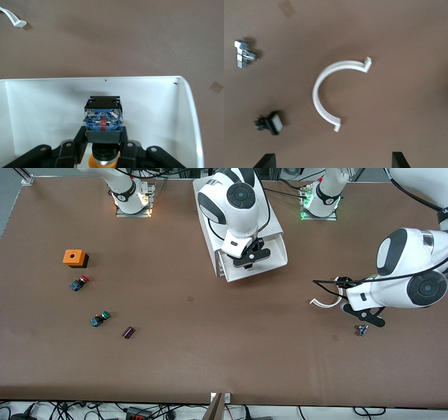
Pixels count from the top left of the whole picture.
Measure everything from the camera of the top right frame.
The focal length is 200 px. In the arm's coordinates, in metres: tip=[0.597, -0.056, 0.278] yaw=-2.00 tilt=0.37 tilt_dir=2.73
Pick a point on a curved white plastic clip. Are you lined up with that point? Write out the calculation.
Curved white plastic clip: pixel (316, 92)
Going straight down, the gripper lands at: (341, 52)
Error right in the image ≈ -0.059 m
Error up in the image ≈ -0.089 m
Image right, in the arm's axes = (cos(yaw), sin(yaw)) = (cos(-2.00), sin(-2.00)) = (-0.416, -0.909)
Image up, in the arm's axes = (-sin(yaw), cos(yaw)) = (0.909, -0.416)
Move = error right × image right + error up × image up = -0.059 × (-0.416, -0.909) + (-0.089) × (0.909, -0.416) = (-0.056, 0.091) m
New position = tip + move = (0.597, -0.056) + (-0.056, 0.091) = (0.541, 0.035) m
Length of the move = √((-0.056)² + 0.091²) = 0.107 m
Lined up (within 0.02 m)? 0.107 ≥ 0.02, so no
